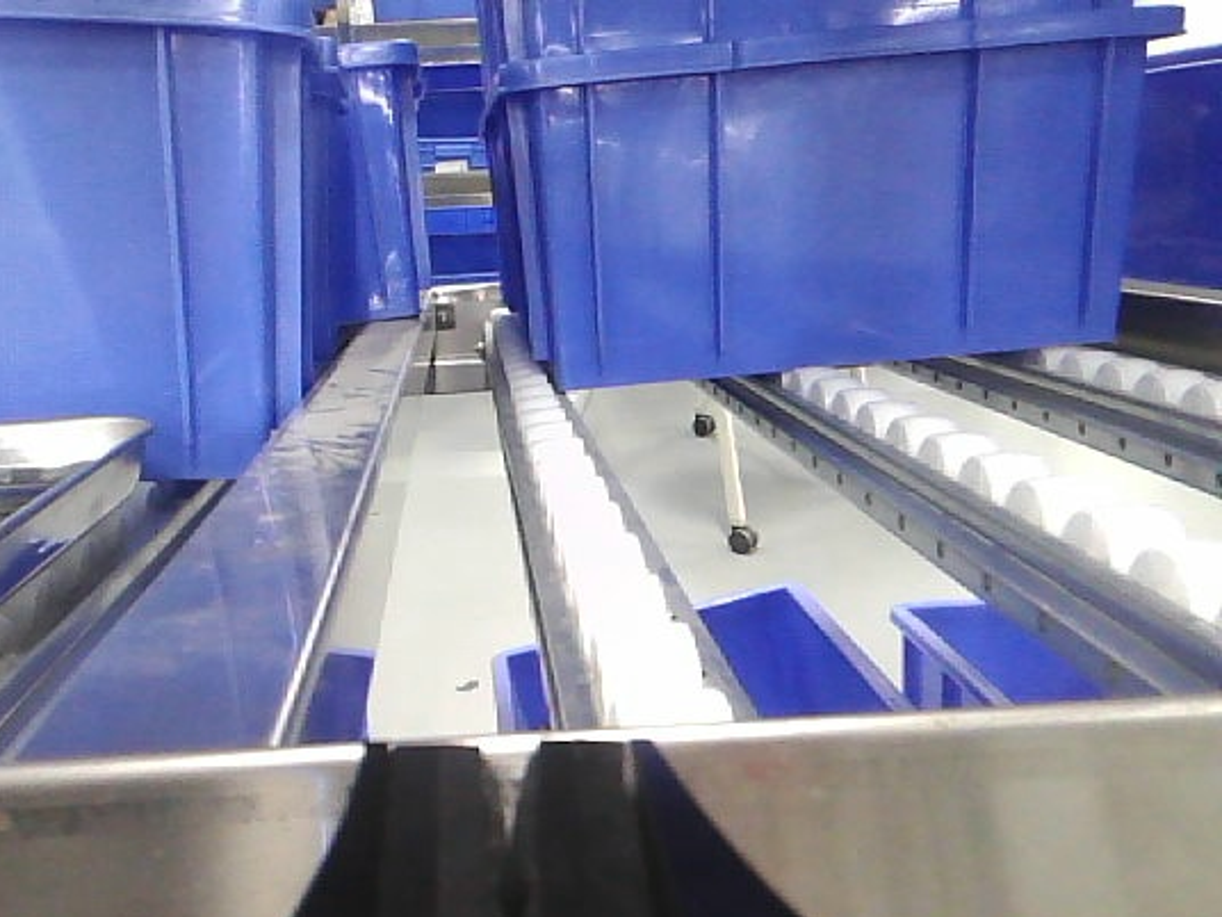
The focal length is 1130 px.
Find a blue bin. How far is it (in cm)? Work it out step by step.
Pixel: (758, 188)
Edge pixels: (514, 193), (1129, 193)
Size in the image = 1129 - 514 = 615 px
Physical size ~ 34.1 cm
Distance = focal length * physical size / size in the image = 1130 * 34.1 / 615 = 62.7 cm
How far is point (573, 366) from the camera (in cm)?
63.1
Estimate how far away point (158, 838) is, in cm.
15.8
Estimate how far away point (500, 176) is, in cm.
78.9
